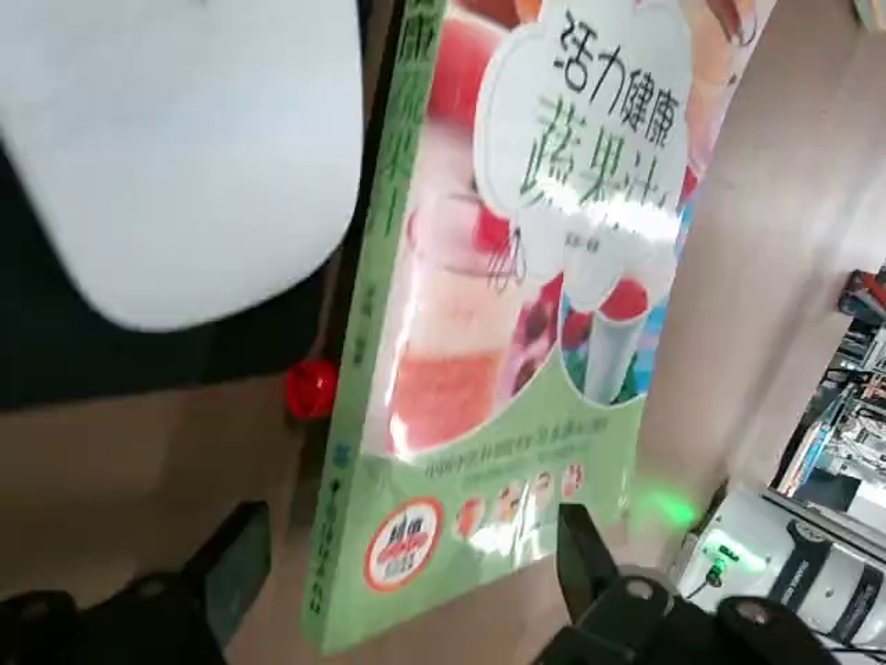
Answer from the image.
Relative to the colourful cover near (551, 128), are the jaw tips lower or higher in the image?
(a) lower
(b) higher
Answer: a
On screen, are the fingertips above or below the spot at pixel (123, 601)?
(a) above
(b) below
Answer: a
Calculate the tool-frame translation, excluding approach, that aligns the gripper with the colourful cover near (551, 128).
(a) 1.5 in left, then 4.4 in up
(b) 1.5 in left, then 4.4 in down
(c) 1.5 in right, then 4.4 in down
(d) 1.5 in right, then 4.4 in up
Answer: d
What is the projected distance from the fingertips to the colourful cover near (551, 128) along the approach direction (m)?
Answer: 0.012 m
